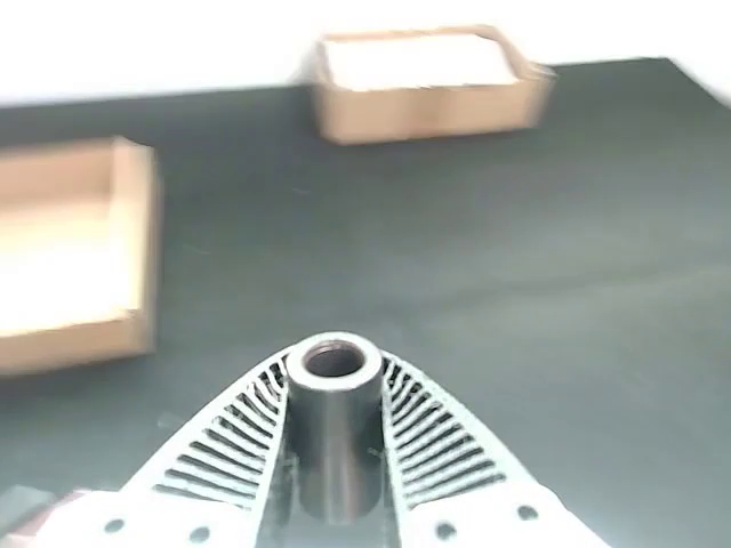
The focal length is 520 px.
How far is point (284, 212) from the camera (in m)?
0.43
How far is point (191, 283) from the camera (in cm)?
37.3
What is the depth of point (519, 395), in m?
0.31
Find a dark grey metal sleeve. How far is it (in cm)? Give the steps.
Location: (334, 458)
Opposite edges: (334, 332), (334, 523)
Apparent size = 523 - 332 = 191 px
True size ≈ 4.2 cm
Depth = focal length · true size / apparent size = 520 · 4.2 / 191 = 11.4 cm
